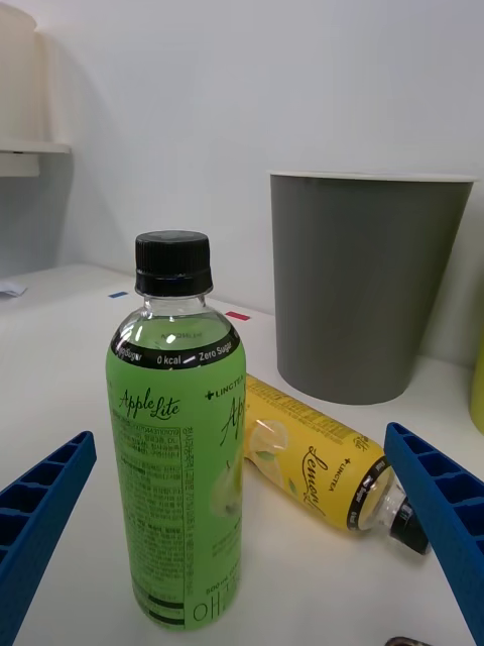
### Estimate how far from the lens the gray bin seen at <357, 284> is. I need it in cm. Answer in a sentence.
Relative to the camera, the gray bin seen at <357, 284> sits at a depth of 36.3cm.

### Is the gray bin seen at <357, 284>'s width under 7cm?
no

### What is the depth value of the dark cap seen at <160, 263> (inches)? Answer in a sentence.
Relative to the camera, the dark cap seen at <160, 263> sits at a depth of 5.9in.

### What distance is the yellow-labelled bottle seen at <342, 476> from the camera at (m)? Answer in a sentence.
The distance between the lens and the yellow-labelled bottle seen at <342, 476> is 0.249m.

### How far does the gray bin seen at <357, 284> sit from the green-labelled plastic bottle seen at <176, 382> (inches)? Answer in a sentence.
Between the green-labelled plastic bottle seen at <176, 382> and the gray bin seen at <357, 284>, the distance is 10.0in.

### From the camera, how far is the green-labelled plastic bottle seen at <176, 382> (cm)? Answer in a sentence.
The green-labelled plastic bottle seen at <176, 382> appears at a camera distance of 15.3cm.

